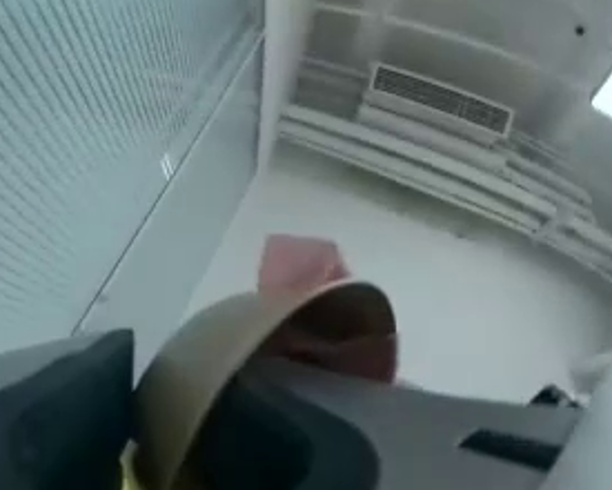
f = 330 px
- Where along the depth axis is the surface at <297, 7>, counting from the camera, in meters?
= 1.490
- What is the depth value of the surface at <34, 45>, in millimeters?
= 283
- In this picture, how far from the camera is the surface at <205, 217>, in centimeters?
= 140.5
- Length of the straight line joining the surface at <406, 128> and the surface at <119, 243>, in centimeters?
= 180.9
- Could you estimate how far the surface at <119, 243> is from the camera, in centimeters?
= 74.9
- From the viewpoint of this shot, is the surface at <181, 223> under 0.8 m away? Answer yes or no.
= no
